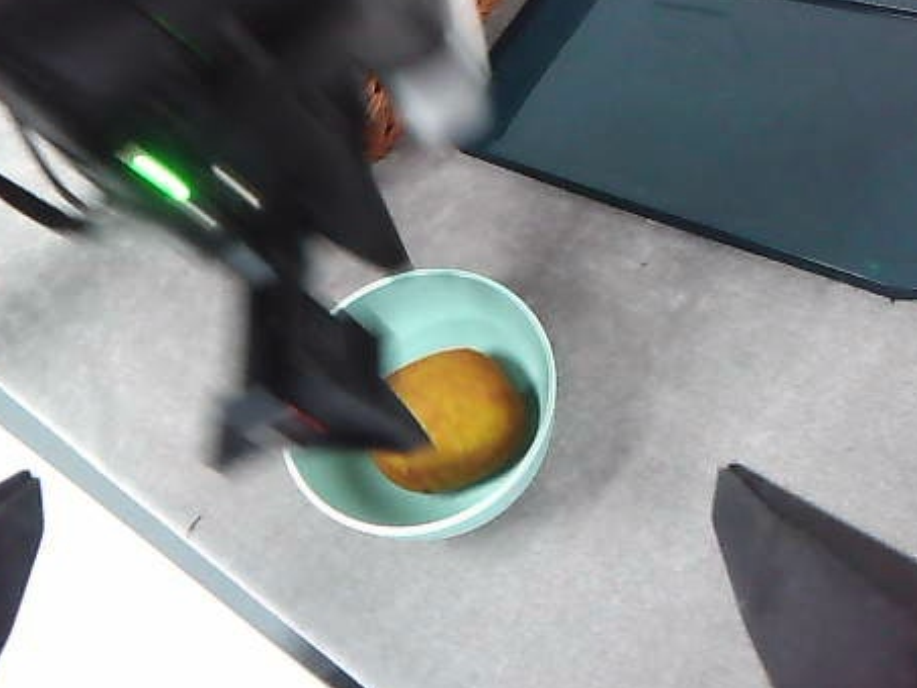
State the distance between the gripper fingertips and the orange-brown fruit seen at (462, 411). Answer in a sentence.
The gap between the jaw tips and the orange-brown fruit seen at (462, 411) is about 25.6cm.

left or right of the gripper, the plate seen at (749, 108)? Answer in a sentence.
To grasp the plate seen at (749, 108), the jaws have to slide right.

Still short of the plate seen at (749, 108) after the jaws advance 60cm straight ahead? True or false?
False

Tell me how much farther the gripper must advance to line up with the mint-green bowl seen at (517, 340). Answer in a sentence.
Along the gripper's pointing direction, the mint-green bowl seen at (517, 340) lies ahead of the fingertips by 25.8cm.

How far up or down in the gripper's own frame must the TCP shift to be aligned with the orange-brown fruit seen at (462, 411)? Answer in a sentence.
The up/down move of the end effector in its own frame that lines it up with the orange-brown fruit seen at (462, 411) is 11.6cm down.

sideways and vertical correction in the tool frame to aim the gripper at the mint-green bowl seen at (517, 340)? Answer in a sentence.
Aligning the claw with the mint-green bowl seen at (517, 340) in the gripper's own frame takes 6.0cm right and 9.9cm down.

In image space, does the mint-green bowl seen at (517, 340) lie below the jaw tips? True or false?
False.

